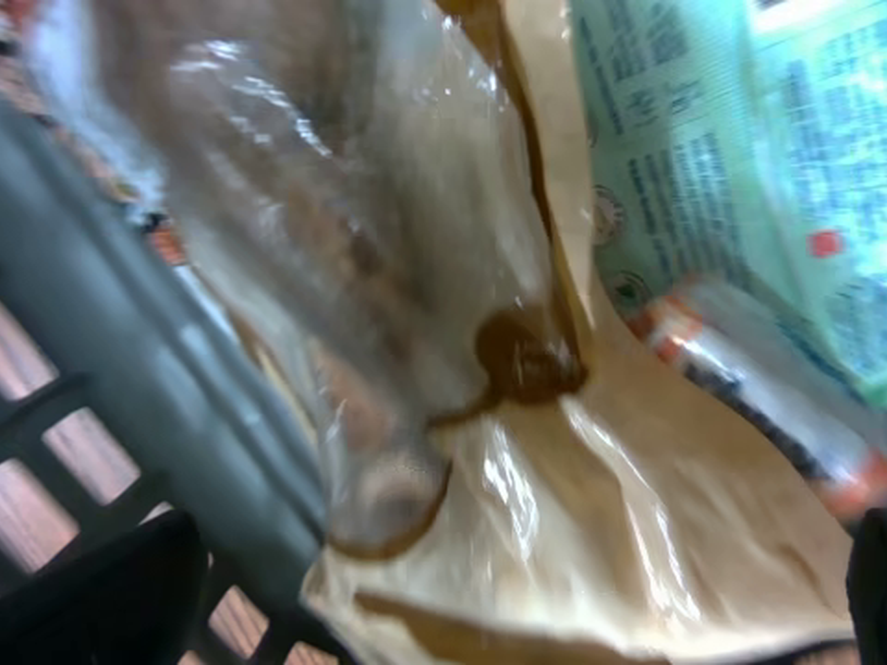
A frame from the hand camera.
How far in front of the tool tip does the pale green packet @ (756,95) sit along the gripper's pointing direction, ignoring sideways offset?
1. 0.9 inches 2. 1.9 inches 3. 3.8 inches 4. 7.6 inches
2

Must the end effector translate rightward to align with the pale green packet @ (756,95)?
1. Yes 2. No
1

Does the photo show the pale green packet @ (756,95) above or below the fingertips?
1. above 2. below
1

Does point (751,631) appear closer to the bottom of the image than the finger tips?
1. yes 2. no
1

